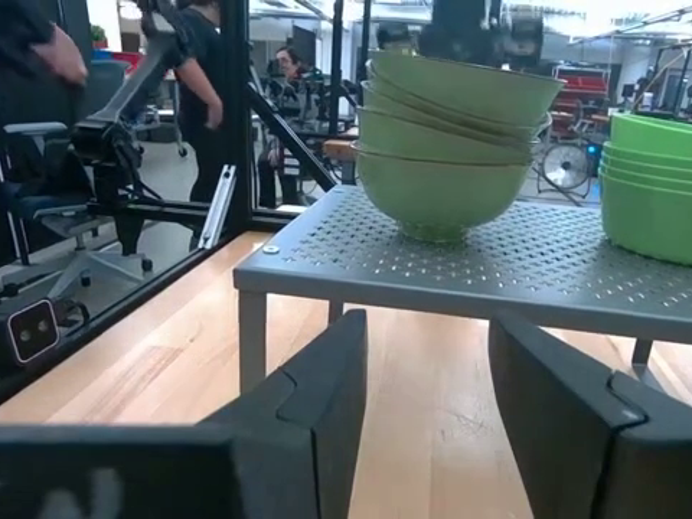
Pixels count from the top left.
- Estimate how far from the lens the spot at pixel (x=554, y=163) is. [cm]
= 325
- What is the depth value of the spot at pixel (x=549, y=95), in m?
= 0.27
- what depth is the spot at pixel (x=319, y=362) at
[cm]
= 8
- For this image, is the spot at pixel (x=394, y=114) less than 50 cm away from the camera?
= Yep
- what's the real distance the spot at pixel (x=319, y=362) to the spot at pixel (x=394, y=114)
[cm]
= 22
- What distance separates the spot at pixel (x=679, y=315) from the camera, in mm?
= 212
